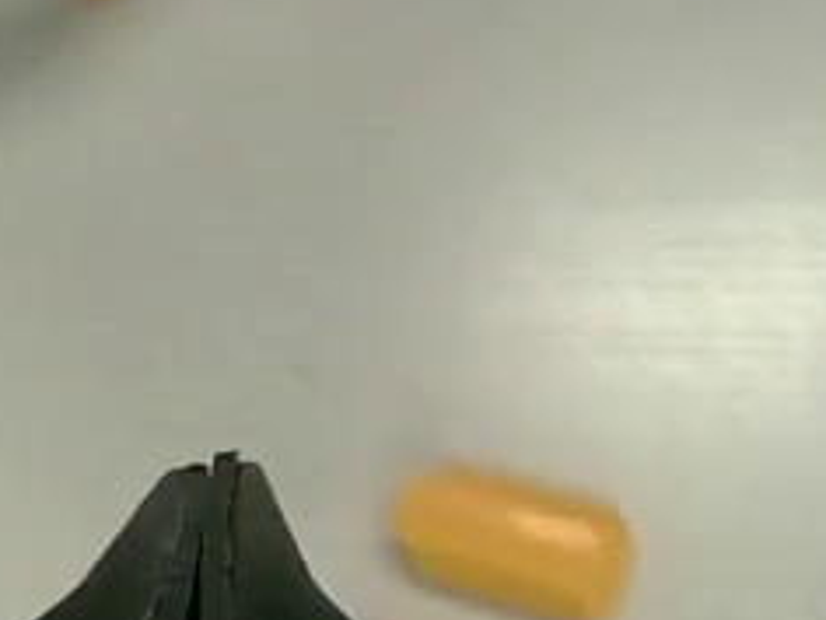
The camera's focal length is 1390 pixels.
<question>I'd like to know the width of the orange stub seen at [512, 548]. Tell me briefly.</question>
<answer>Something like 2.6 centimeters.</answer>
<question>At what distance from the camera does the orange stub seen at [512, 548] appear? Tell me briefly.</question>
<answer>About 27.1 centimeters.</answer>
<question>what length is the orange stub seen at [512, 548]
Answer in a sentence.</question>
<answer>That's around 4.8 centimeters.</answer>
